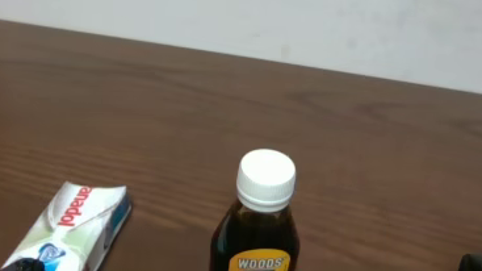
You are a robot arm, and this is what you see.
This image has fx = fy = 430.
### How far into the scene is the white toothpaste box, counting from the camera in centimeters?
27.3 cm

### width check, the white cap vs 4 cm: is it wider
True or false?
false

### What is the distance between the camera and the white cap in centimeters?
22.1 cm

